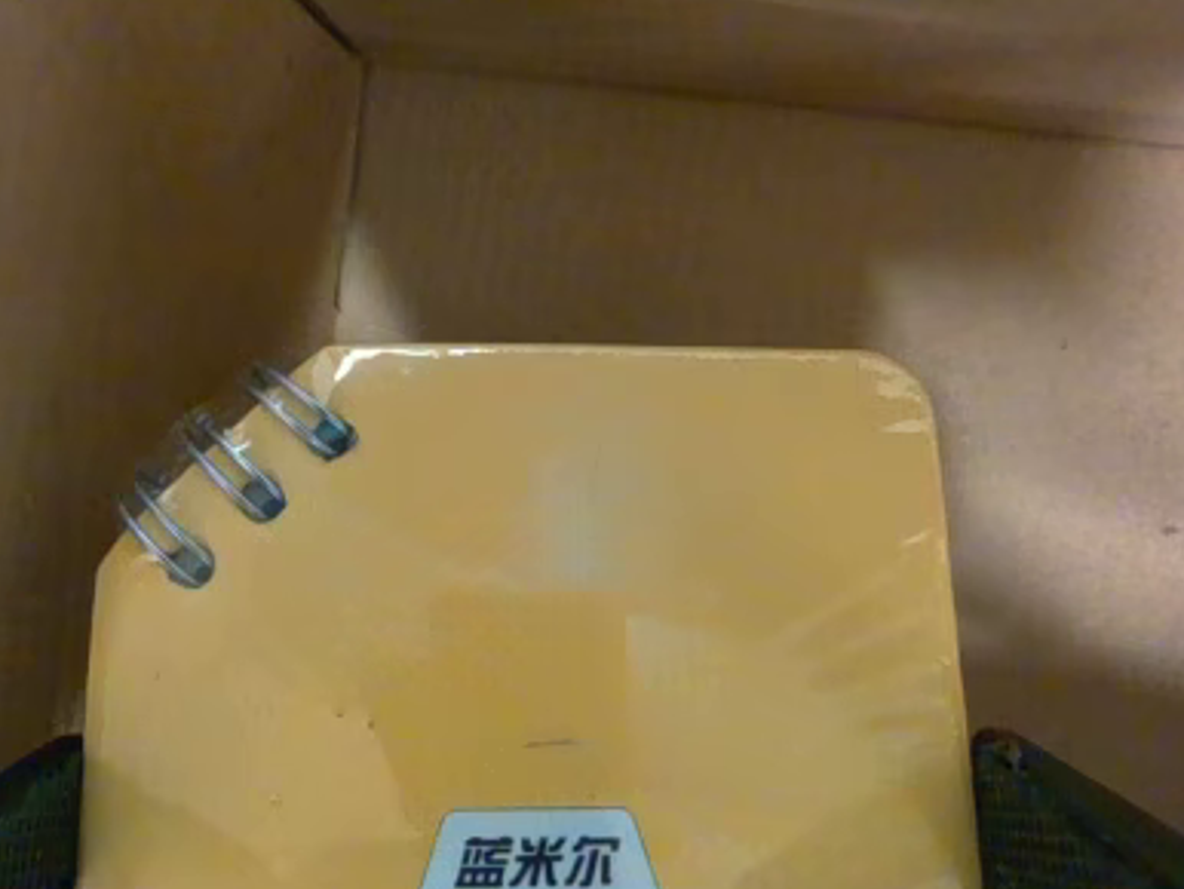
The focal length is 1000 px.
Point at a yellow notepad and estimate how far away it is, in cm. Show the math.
Position in the image: (522, 743)
Opposite edges: (90, 677), (958, 677)
Span in the image = 958 − 90 = 868 px
Real span ≈ 7.6 cm
Distance from the camera = focal length × real span ÷ span in the image = 1000 × 7.6 ÷ 868 = 8.8 cm
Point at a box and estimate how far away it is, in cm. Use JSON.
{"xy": [1068, 151], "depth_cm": 15.5}
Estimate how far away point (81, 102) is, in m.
0.096
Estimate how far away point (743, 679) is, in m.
0.086
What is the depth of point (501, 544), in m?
0.089
